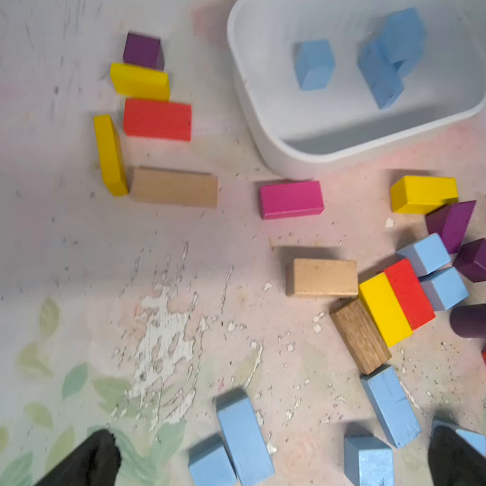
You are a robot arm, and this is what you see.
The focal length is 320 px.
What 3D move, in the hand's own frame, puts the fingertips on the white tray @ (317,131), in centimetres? The hand-frame displacement from the fingertips to the white tray @ (317,131) is 4.9 centimetres right, 4.0 centimetres up and 28.9 centimetres forward.
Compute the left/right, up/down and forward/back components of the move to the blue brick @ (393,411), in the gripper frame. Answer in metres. Move the gripper 0.108 metres right, 0.157 metres down and 0.128 metres forward.
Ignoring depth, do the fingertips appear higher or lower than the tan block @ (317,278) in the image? The fingertips are lower in the image.
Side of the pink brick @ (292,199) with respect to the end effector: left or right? Easy: right.
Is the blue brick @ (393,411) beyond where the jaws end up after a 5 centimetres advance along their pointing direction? yes
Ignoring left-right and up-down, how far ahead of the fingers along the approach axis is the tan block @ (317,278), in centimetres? The tan block @ (317,278): 17.4 centimetres.
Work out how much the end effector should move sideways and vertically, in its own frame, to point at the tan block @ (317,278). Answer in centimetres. In the gripper's own frame, pointing the fingers straight at the tan block @ (317,278) calls for a shift of 4.0 centimetres right and 5.8 centimetres down.
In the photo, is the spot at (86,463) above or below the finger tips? In the photo, the spot at (86,463) is below the finger tips.
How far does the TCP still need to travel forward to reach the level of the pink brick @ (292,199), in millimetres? 227 millimetres in the pointing direction.
